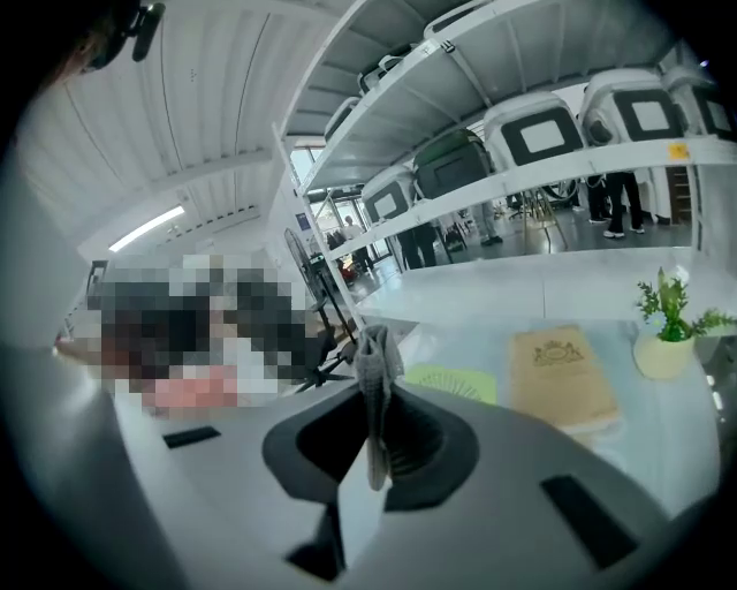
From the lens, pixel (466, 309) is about 588 mm away.
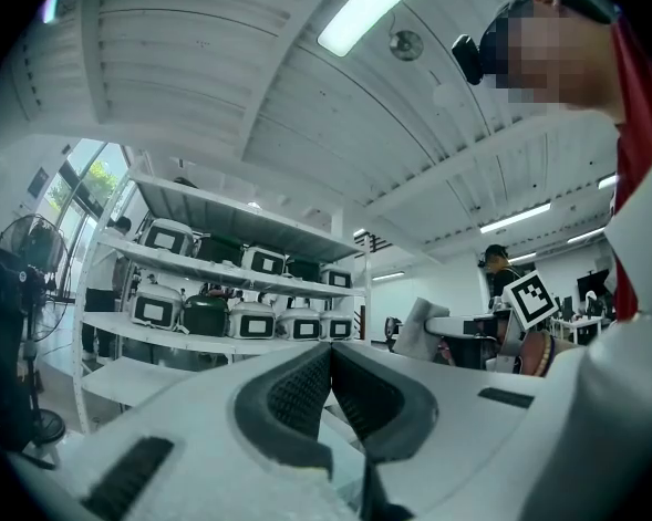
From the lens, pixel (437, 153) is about 1512 mm away.
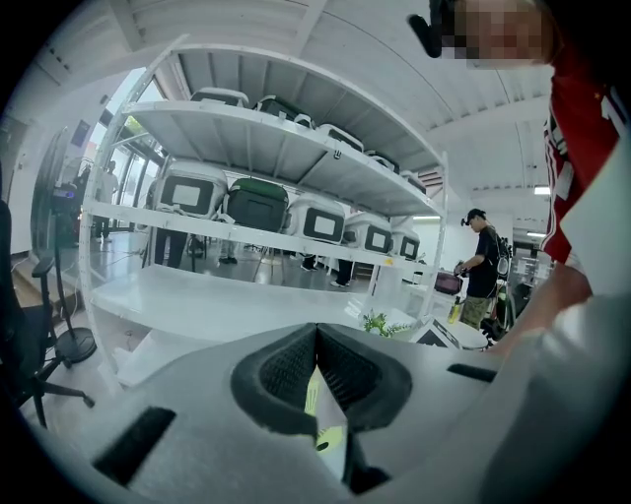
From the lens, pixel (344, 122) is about 812 mm away.
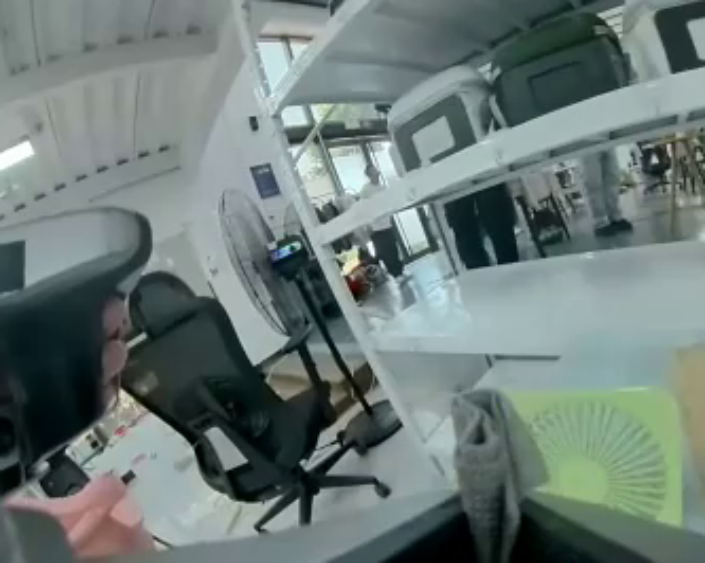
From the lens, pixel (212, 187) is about 4022 mm away.
